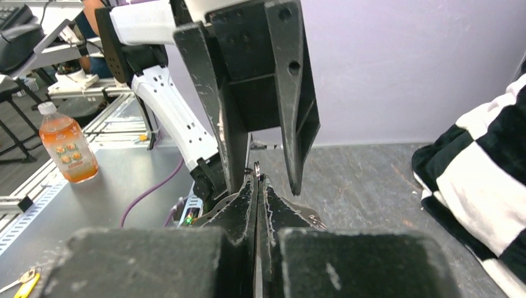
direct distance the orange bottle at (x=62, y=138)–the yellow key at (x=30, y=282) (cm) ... 30.1
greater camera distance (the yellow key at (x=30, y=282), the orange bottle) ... orange bottle
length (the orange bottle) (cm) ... 20.5
